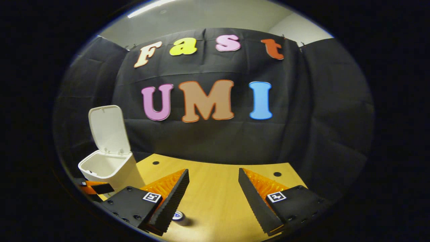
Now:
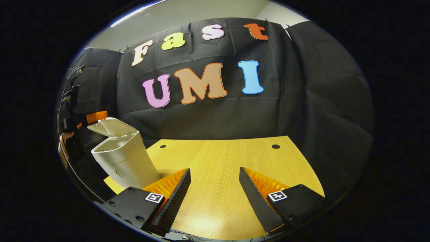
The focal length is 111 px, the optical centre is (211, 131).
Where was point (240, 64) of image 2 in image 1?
[251, 84]
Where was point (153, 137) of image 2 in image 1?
[144, 150]
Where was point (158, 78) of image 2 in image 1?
[160, 87]
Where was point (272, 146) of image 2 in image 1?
[274, 173]
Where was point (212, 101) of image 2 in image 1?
[216, 123]
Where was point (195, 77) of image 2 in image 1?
[201, 93]
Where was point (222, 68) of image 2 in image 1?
[233, 86]
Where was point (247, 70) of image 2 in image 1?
[258, 92]
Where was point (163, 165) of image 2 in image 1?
hidden
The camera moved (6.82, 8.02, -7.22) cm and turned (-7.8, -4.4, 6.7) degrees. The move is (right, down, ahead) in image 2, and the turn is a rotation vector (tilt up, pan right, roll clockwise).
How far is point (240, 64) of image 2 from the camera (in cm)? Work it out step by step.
Same point in image 1: (251, 84)
Lens distortion: too large to triangulate
Depth ≈ 65.8 cm
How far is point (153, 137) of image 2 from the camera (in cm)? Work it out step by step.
Same point in image 1: (144, 150)
Lens distortion: too large to triangulate
Depth ≈ 97.9 cm
